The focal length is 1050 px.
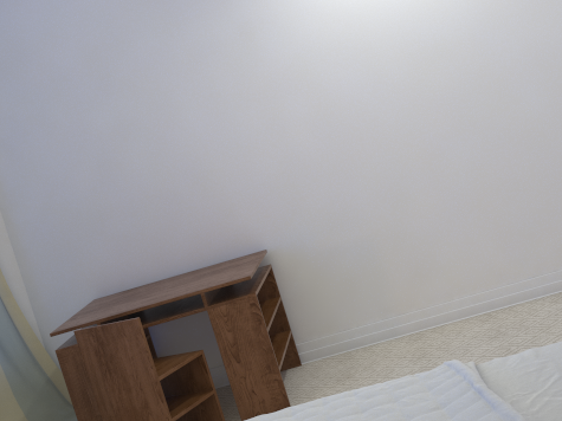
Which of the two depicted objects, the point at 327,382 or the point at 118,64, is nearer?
the point at 327,382

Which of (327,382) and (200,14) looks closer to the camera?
(327,382)

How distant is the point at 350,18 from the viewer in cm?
499

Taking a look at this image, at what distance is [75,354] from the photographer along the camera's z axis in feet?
14.7

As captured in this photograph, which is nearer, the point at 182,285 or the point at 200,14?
the point at 182,285

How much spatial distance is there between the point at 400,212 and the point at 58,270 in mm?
1722

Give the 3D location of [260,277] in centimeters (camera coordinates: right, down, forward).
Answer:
(-9, 31, 480)

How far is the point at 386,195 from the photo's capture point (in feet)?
16.7

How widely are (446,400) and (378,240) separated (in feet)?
9.81

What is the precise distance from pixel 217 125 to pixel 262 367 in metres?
1.28

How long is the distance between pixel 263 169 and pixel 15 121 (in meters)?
1.25

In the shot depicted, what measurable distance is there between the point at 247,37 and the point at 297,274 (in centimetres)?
118

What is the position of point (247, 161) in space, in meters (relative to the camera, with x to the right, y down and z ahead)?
(-0.16, -0.24, 5.11)

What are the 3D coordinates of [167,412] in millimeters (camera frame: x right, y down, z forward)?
(-446, 792, 4139)

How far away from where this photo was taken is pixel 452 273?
5095 millimetres

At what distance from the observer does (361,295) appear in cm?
514

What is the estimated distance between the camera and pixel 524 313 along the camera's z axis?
15.9ft

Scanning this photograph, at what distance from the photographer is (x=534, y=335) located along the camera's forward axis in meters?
4.45

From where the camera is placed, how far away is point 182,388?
14.7 feet

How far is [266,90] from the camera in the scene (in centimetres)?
506

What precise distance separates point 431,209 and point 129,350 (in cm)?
170
